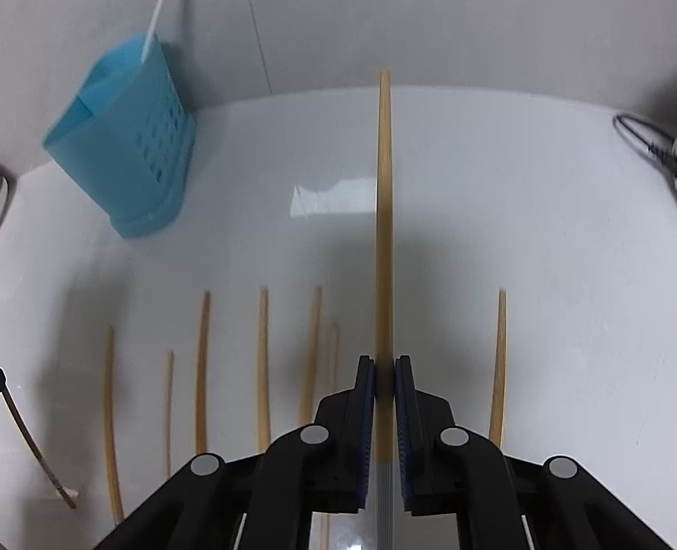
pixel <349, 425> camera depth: 8.2cm
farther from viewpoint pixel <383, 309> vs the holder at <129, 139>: The holder at <129, 139>
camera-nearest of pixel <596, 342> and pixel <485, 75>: Pixel <596, 342>
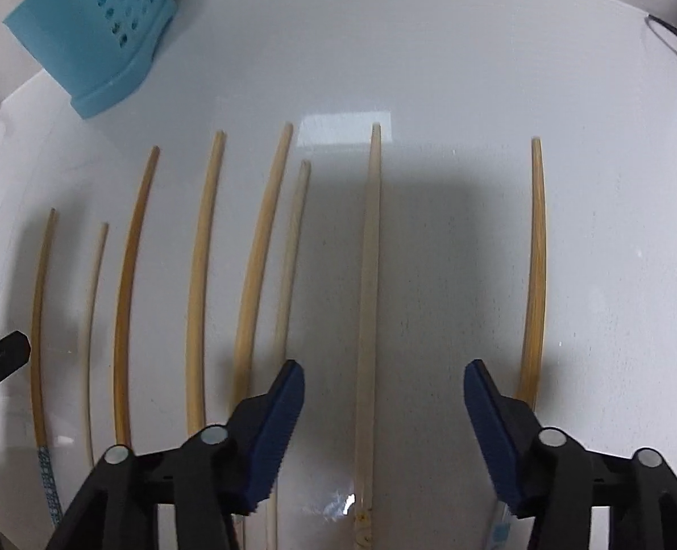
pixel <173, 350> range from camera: 15.0cm
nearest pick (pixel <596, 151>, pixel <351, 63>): Pixel <596, 151>
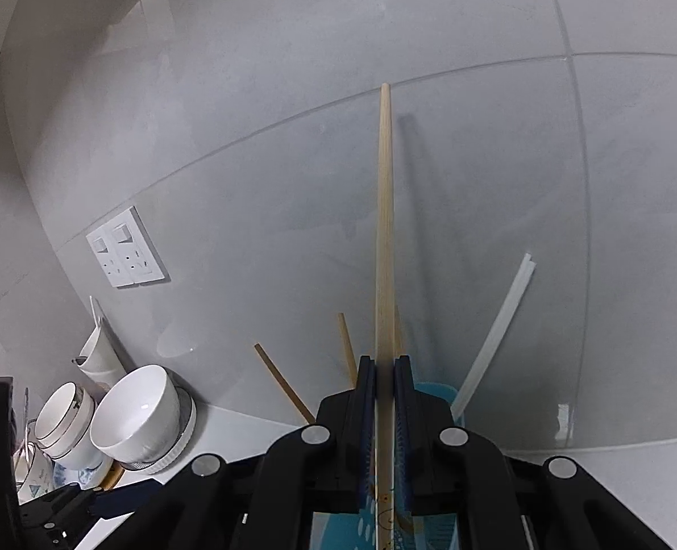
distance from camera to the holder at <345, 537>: 18.3cm
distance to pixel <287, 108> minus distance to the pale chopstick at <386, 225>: 5.0cm
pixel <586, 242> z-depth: 15.8cm
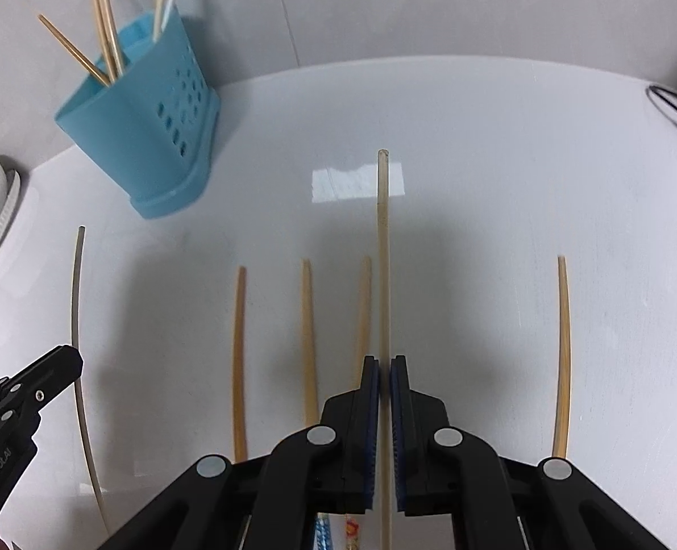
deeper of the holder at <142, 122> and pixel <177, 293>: Pixel <177, 293>
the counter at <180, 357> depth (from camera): 22.3cm
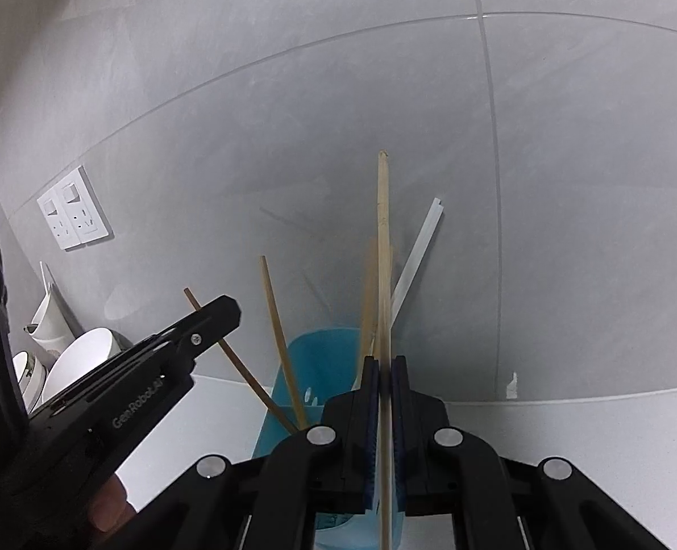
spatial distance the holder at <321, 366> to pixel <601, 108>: 28.0cm
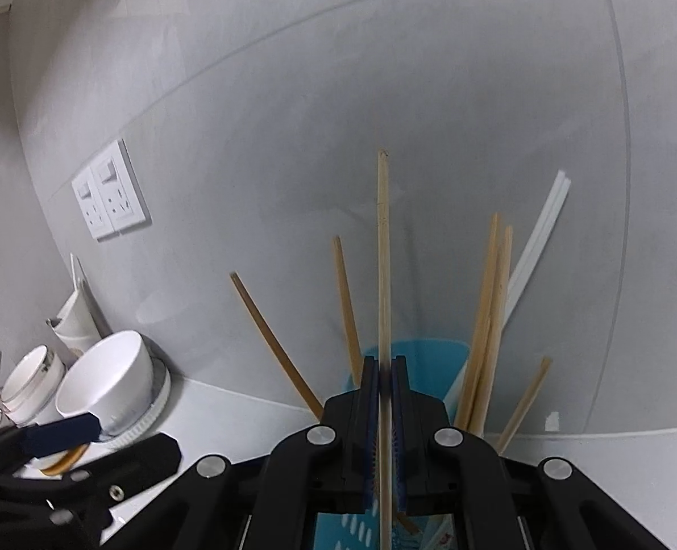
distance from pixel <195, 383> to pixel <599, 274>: 49.2cm
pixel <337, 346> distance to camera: 28.0cm
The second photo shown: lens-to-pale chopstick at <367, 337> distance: 14.1cm
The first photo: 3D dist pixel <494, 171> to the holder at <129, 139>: 31.1cm
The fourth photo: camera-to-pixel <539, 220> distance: 21.9cm
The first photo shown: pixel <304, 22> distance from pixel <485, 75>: 20.4cm
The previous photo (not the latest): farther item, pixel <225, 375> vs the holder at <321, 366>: Pixel <225, 375>
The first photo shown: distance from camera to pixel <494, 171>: 28.6cm
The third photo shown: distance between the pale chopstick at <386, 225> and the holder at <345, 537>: 19.8cm
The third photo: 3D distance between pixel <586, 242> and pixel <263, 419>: 44.2cm
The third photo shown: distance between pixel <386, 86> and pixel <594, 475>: 35.9cm
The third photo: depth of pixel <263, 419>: 45.3cm
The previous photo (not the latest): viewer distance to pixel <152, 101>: 21.9cm
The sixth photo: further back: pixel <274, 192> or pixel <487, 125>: Pixel <274, 192>
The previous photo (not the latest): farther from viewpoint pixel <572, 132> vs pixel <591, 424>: Pixel <591, 424>
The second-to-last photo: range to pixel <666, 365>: 21.5cm
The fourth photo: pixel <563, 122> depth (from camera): 25.4cm
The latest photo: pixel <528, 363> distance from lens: 21.1cm
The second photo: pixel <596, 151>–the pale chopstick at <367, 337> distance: 16.8cm
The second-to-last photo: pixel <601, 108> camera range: 13.4cm
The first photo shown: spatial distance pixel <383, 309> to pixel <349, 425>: 5.4cm
